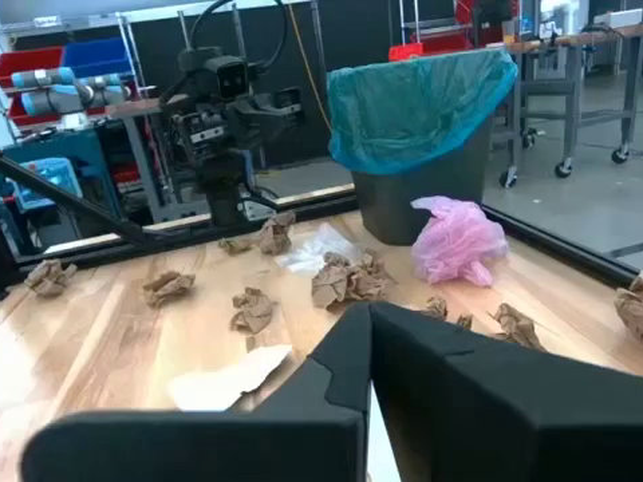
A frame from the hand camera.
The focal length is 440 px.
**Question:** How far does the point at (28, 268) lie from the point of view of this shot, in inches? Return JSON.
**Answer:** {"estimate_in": 28.0}

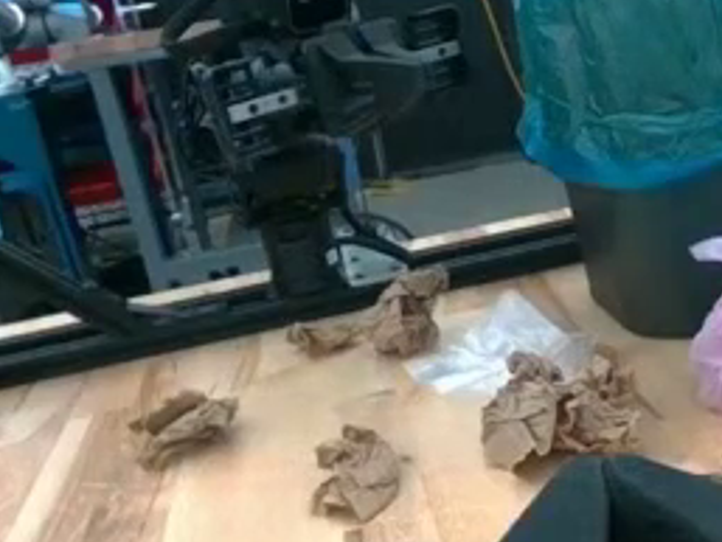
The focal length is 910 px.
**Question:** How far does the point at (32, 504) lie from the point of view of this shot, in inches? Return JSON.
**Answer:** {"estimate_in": 21.9}

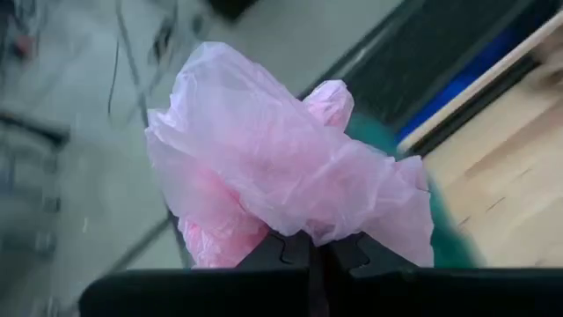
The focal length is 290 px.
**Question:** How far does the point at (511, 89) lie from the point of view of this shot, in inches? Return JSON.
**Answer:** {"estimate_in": 15.8}

